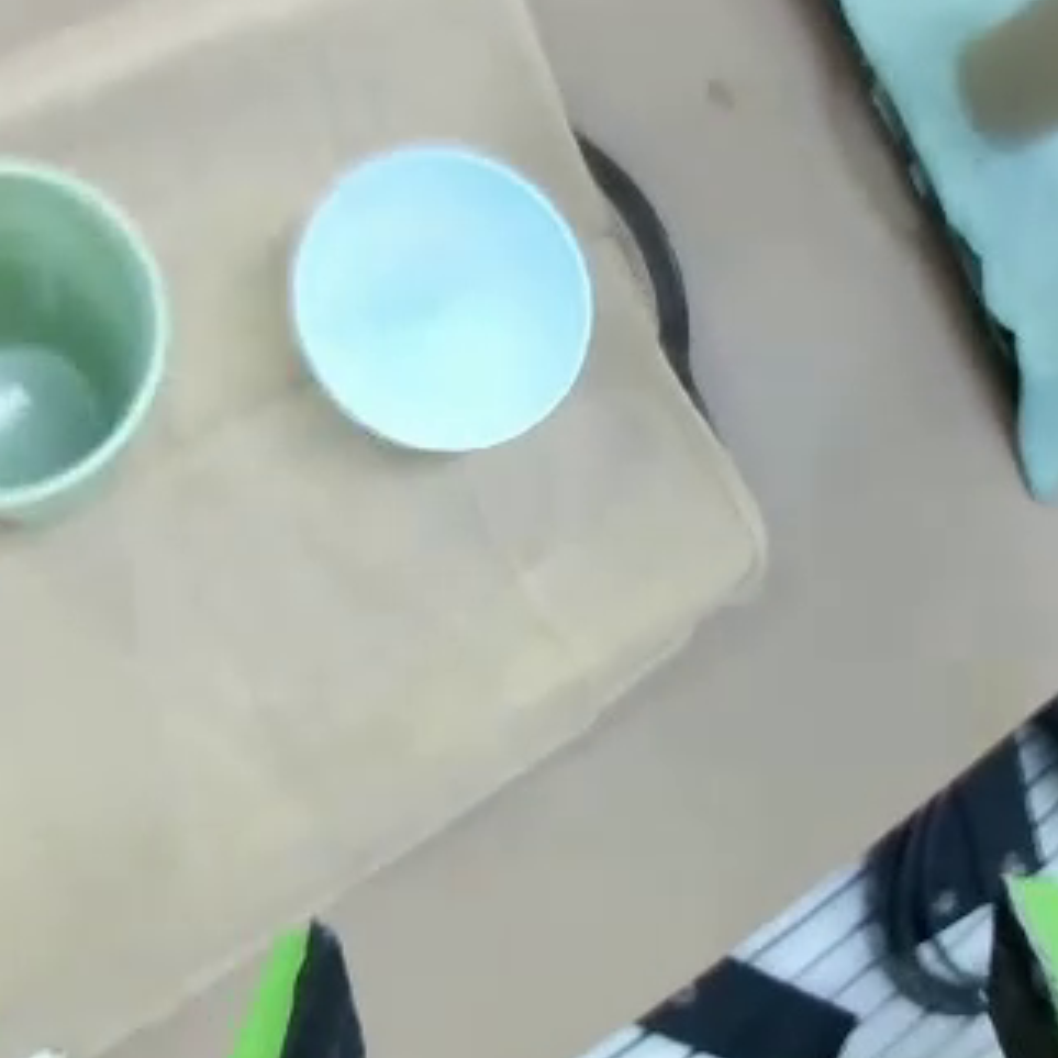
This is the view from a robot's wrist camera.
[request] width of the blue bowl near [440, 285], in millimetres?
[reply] ~112 mm
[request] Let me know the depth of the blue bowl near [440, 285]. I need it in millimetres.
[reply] ~426 mm
